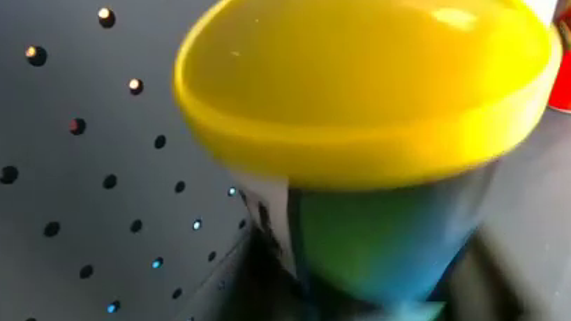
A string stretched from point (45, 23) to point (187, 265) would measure 4.5 inches.
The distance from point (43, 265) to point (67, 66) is 2.5 inches.
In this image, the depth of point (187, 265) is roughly 8.3 inches.
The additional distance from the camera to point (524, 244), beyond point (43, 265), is 4.5 inches.
